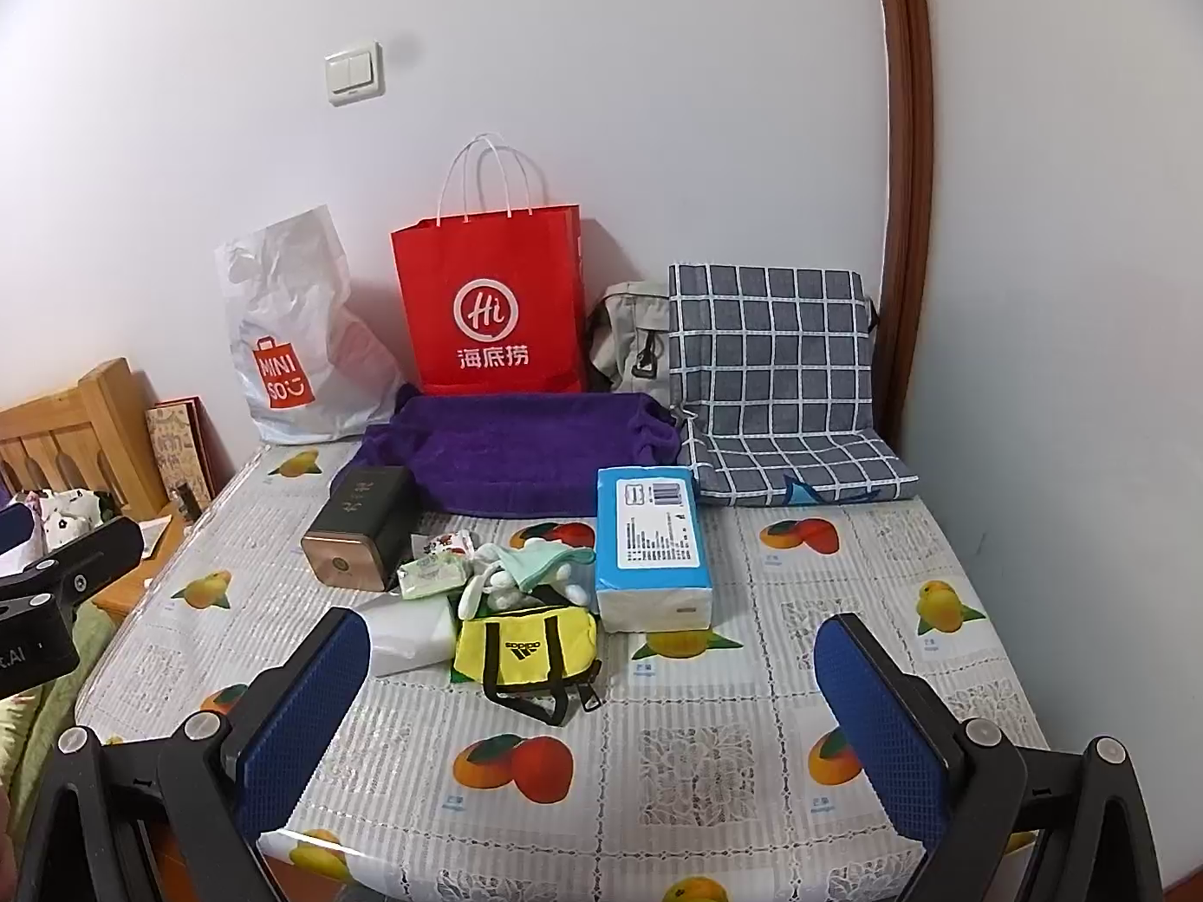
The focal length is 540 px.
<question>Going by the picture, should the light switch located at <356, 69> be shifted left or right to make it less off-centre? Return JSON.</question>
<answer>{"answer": "right"}</answer>
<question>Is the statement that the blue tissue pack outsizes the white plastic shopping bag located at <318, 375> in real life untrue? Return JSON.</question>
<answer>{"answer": "yes"}</answer>
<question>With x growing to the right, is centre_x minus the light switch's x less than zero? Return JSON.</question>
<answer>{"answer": "no"}</answer>
